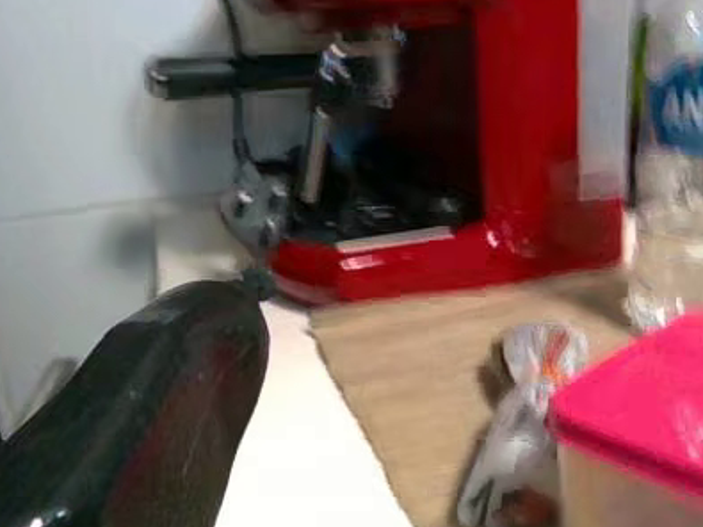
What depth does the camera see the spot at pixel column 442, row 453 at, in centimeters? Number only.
29.0
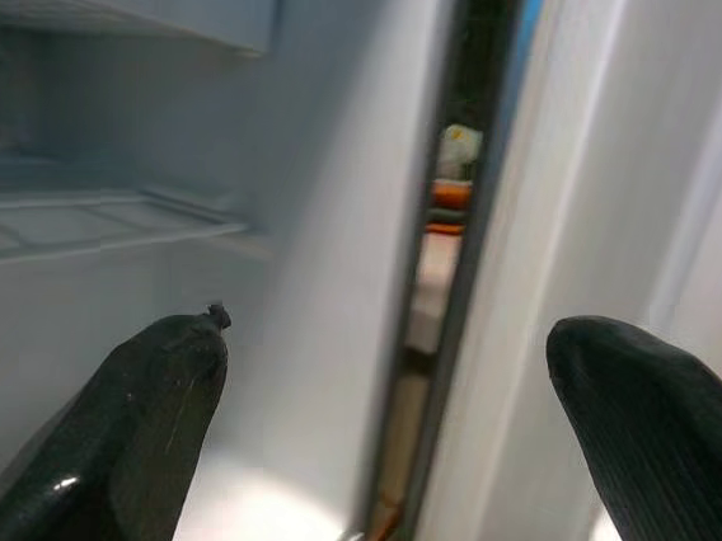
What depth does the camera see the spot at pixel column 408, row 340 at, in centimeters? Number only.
30.0
